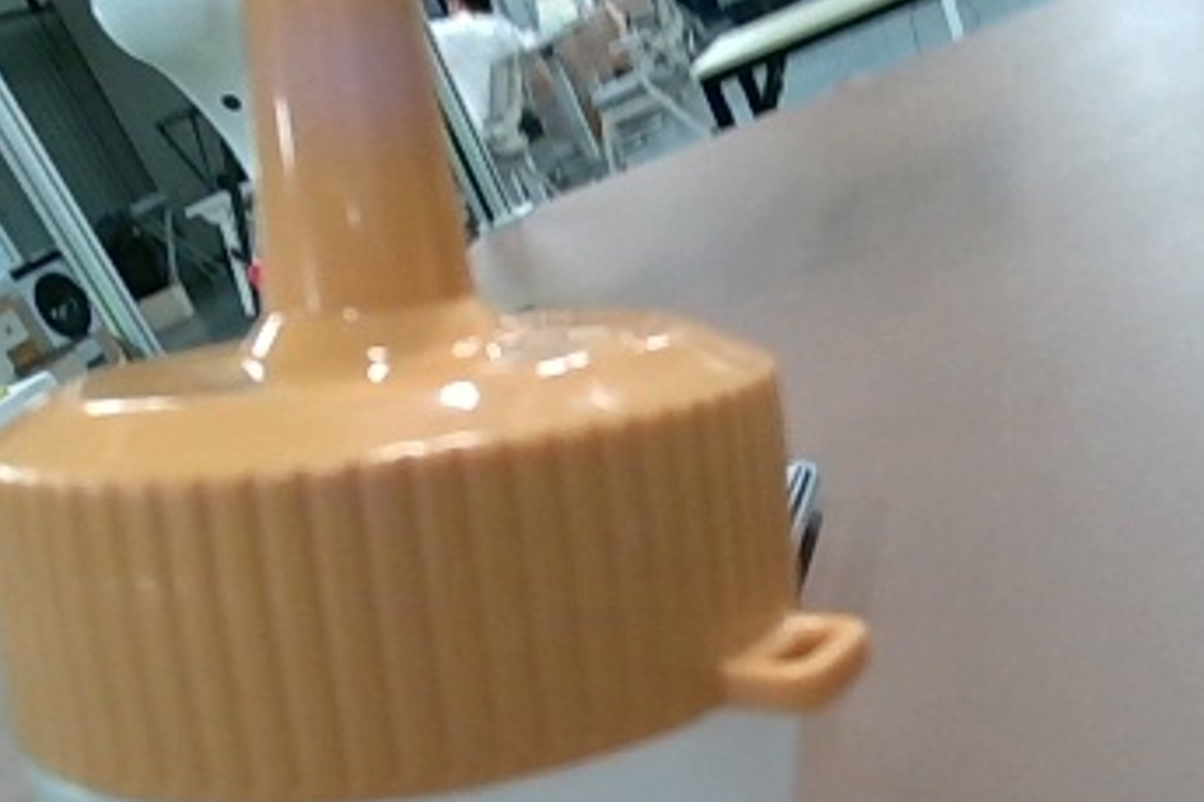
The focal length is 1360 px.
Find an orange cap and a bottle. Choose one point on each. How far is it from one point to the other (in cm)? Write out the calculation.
Orange cap: at (404, 548), depth ≈ 7.3 cm
Bottle: at (418, 670), depth ≈ 7.5 cm
Offset across the image ≈ 0.7 cm
Depth offset = 7.5 - 7.3 = 0.2 cm
Total distance = √(offset across the image² + depth offset²) = √(0.7² + 0.2²) = 0.7 cm
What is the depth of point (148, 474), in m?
0.074
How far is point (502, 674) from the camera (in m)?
0.076
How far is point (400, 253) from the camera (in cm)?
8.7
